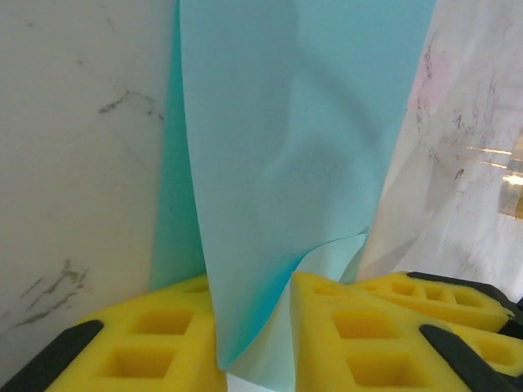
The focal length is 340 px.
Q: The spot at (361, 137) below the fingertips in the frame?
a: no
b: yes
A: a
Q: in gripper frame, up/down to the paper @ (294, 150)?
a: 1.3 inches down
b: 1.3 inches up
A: b
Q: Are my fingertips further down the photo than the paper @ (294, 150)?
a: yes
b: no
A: a
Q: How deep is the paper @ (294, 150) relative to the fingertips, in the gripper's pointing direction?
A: 0.8 inches
